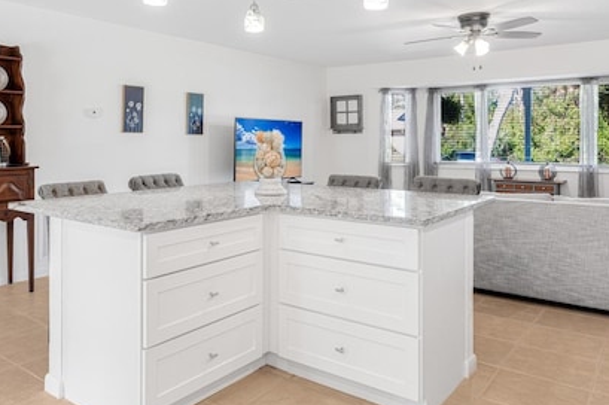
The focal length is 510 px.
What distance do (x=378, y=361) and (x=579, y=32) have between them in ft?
15.7

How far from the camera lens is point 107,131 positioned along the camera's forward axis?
488 cm

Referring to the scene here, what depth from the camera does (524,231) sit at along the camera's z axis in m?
3.91

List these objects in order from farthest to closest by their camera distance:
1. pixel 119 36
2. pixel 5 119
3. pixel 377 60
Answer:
pixel 377 60, pixel 119 36, pixel 5 119

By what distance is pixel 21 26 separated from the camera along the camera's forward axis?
13.5 ft

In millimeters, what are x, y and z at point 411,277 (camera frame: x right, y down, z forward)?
(460, 321, 2268)

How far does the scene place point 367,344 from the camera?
2.44 meters

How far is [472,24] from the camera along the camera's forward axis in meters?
4.68

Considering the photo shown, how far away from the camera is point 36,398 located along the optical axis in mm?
2415

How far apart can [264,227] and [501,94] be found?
575 centimetres

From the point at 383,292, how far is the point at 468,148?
5.67 metres

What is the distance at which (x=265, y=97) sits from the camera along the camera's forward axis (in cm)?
681

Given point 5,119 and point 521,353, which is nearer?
point 521,353

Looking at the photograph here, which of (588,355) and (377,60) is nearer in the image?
(588,355)

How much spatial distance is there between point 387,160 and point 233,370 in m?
5.59

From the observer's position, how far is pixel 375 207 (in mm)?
2523

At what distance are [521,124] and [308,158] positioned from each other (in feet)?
9.93

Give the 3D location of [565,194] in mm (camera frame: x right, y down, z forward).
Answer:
(3348, -123, 6814)

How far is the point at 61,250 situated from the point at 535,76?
6.05 meters

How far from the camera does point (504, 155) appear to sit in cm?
739

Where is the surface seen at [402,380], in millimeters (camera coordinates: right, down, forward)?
(430, 783, 2349)

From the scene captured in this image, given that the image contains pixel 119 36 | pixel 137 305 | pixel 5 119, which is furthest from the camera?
pixel 119 36

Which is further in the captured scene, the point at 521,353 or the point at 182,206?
the point at 521,353
